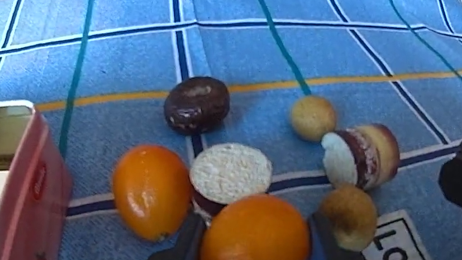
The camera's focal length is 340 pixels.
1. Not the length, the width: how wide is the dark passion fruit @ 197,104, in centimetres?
3.6 centimetres
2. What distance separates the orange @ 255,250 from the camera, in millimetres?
99 millimetres
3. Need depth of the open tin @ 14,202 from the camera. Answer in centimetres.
9.9 centimetres
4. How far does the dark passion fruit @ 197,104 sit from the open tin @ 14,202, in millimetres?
105 millimetres
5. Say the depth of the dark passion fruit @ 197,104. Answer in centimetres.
17.7 centimetres
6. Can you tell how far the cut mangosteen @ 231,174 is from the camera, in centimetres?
13.6 centimetres
